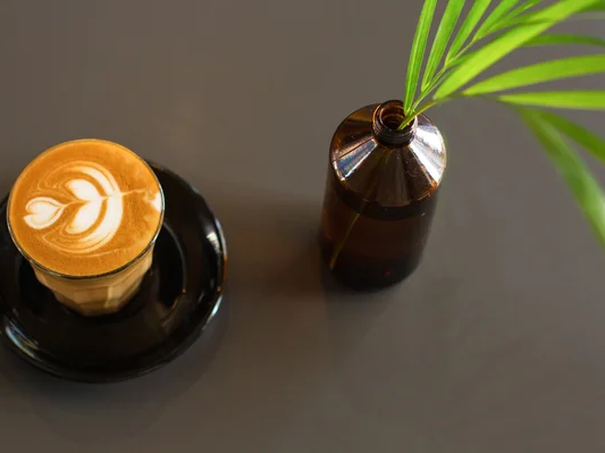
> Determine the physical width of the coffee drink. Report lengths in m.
0.082
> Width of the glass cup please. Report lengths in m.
0.064
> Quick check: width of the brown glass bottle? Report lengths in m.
0.059
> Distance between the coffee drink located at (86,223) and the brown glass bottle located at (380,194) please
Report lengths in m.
0.158
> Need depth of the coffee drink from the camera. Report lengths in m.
0.660
